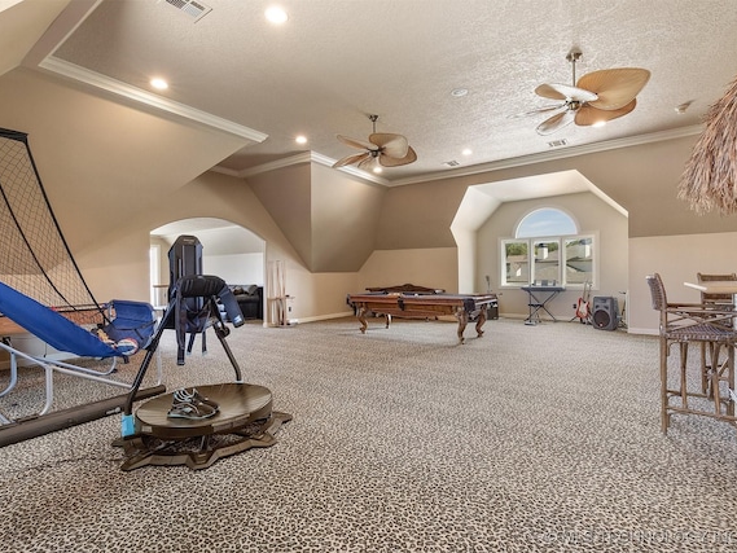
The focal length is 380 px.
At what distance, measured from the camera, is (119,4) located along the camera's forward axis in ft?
10.1

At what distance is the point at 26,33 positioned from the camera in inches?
111

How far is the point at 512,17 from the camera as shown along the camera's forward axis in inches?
131

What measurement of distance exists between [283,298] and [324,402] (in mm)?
5593

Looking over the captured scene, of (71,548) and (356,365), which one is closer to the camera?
(71,548)

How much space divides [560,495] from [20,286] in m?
6.57

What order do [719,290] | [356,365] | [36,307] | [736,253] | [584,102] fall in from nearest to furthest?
[719,290], [36,307], [584,102], [356,365], [736,253]

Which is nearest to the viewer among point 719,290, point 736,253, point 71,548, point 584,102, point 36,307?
point 71,548

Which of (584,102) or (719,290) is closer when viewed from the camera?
(719,290)

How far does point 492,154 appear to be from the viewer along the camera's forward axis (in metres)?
7.31

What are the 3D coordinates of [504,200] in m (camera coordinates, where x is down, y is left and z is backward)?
(-1.94, -3.44, -9.71)

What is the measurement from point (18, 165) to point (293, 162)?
3.98 metres

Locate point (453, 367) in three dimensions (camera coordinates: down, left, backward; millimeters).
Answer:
(1117, -1052, -4729)

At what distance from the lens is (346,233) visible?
9.43 meters

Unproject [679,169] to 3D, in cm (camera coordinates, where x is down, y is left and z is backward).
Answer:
(-172, -497, -614)

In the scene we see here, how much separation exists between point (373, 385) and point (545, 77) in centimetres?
394

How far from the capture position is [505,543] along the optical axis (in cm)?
164

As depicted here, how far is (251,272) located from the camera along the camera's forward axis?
1105 centimetres

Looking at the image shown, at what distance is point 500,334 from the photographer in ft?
23.6

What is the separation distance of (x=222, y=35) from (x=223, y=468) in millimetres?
3585

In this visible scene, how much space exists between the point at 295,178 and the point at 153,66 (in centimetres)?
365

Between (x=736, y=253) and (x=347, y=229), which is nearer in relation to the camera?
(x=736, y=253)

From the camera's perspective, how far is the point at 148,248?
21.7 ft
